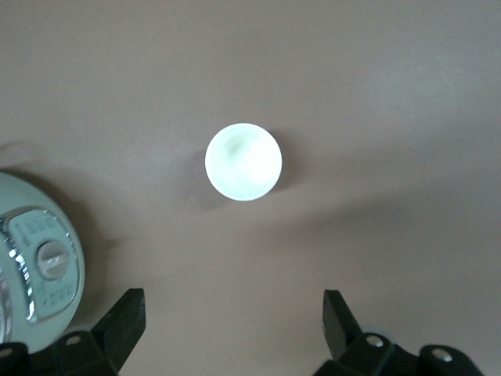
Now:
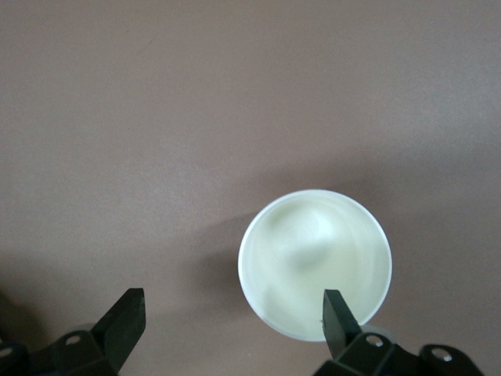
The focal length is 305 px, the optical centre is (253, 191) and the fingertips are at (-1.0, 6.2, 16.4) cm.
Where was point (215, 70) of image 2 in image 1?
[198, 55]
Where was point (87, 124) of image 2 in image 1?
[116, 87]
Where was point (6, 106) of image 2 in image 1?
[64, 74]
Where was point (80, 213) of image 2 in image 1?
[113, 144]
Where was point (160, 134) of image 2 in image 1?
[163, 95]
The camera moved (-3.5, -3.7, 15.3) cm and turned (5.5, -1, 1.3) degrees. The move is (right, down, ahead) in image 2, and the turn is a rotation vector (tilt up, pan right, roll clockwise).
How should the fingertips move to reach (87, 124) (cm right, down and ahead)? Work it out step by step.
Match in image 1: (116, 87)
Lens distortion: small
Without the rotation = (116, 87) rotated by (-5.5, 1, -1.3) degrees = (124, 122)
Shift in x = 124 - 87 = 37 px
Pixels from centre = 124 - 253 = -129 px
Depth = (focal length * move right - pixels from centre * move ahead) / shift = (305 * (-3.5) - (-129) * 15.3) / 37 = (-1067.5 - (-1973.7)) / 37 = 906.2 / 37 = 24.5 cm
Right of the camera: about -13.5 cm
Down from the camera: about -5.4 cm
From the fingertips = (right, down, depth) - fingertips = (-13.5, -5.4, 24.5) - (-1.0, 6.2, 16.4) = (-12.5, -11.6, 8.1) cm
Between the fingers? no
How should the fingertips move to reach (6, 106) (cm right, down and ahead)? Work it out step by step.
Match in image 1: (64, 74)
Lens distortion: small
Without the rotation = (64, 74) rotated by (-5.5, 1, -1.3) degrees = (75, 112)
Shift in x = 75 - 6 = 69 px
Pixels from centre = 75 - 253 = -178 px
Depth = (focal length * move right - pixels from centre * move ahead) / shift = (305 * (-3.5) - (-178) * 15.3) / 69 = (-1067.5 - (-2723.4)) / 69 = 1655.9 / 69 = 24.0 cm
Right of the camera: about -19.7 cm
Down from the camera: about -6.7 cm
From the fingertips = (right, down, depth) - fingertips = (-19.7, -6.7, 24.0) - (-1.0, 6.2, 16.4) = (-18.7, -12.9, 7.6) cm
Between the fingers? no
